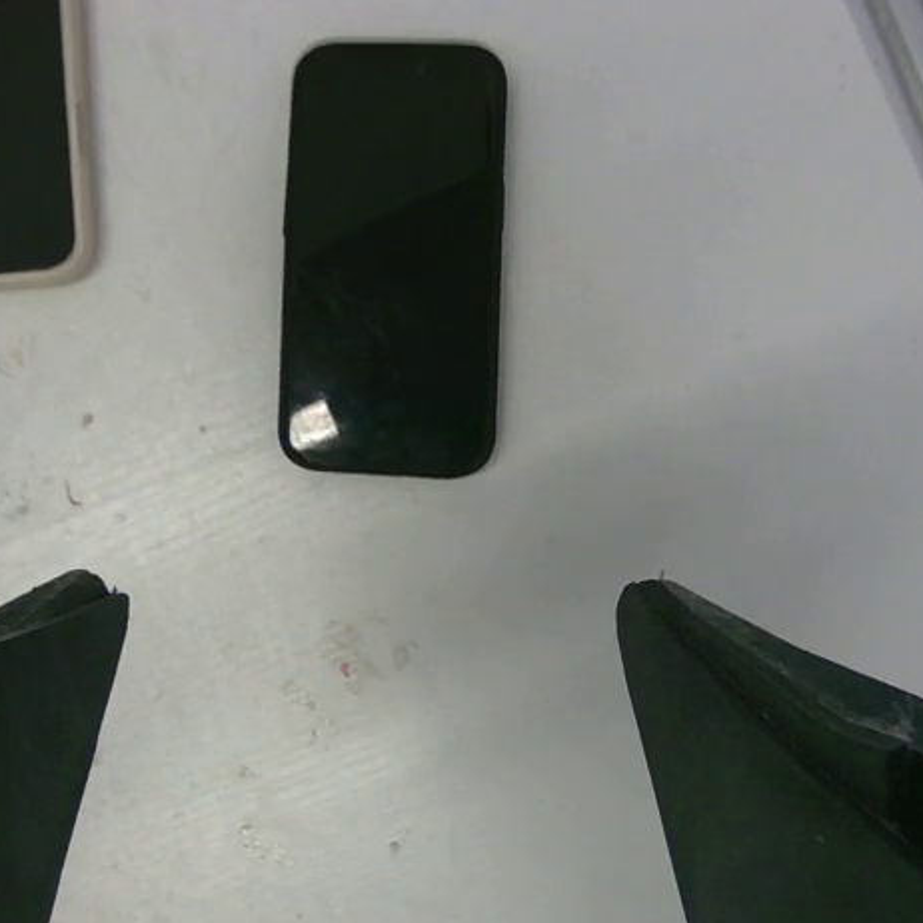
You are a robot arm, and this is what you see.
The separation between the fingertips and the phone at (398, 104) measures 21.4 cm.
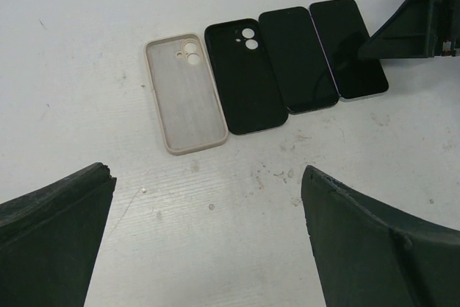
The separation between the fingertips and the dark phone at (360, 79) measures 33.4 cm.
